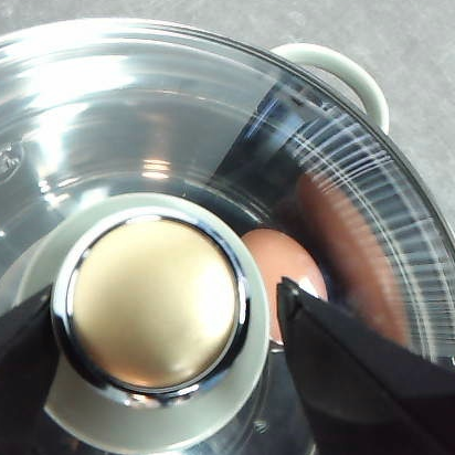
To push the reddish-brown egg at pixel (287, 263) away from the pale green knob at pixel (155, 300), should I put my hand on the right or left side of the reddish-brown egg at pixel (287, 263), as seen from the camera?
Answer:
left
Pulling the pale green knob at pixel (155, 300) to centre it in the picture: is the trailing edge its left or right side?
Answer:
left
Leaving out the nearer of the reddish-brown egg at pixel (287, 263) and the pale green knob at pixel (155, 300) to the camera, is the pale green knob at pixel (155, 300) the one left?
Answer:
no
